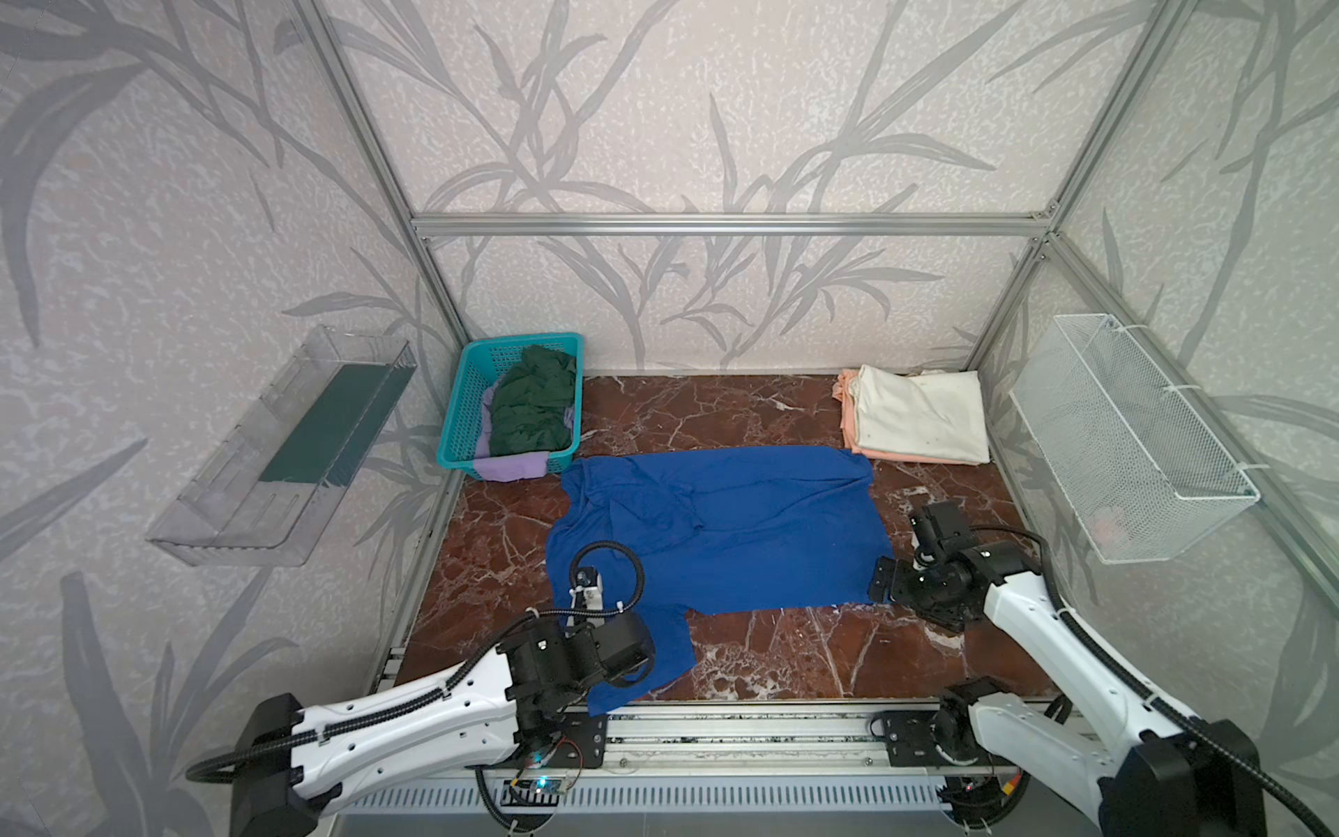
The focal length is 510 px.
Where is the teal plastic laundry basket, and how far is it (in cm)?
(480, 361), 117.7 cm
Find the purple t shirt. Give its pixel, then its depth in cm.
(505, 468), 94.5 cm
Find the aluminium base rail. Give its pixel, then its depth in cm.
(648, 742), 76.3 cm
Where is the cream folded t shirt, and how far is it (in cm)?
(934, 416), 109.8 cm
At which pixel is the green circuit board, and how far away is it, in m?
(515, 791), 0.720 m
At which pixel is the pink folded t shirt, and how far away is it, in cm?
(846, 383), 116.7 cm
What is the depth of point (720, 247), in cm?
104.0
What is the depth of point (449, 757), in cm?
56.9
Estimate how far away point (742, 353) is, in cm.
125.2
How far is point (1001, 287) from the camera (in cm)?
111.0
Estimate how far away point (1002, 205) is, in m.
0.969
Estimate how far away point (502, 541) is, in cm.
95.9
